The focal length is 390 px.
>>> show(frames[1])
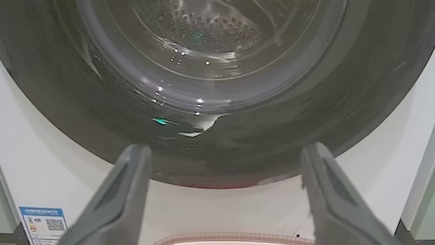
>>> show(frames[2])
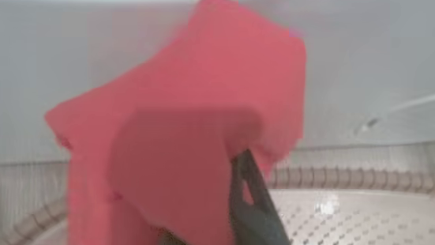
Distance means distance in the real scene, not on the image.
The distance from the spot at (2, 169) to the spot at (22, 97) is 178 millimeters.
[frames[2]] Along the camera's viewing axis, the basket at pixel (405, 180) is 212 millimeters out.
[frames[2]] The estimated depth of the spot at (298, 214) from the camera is 254 millimeters.
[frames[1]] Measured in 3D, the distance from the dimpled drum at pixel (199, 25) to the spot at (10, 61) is 216 millimeters.
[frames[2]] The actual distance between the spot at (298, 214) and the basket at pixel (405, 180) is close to 72 millimeters.
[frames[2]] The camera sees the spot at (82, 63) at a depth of 179 millimeters.
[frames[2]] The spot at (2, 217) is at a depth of 342 millimeters.
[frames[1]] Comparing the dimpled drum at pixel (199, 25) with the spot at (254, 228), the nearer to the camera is the dimpled drum at pixel (199, 25).
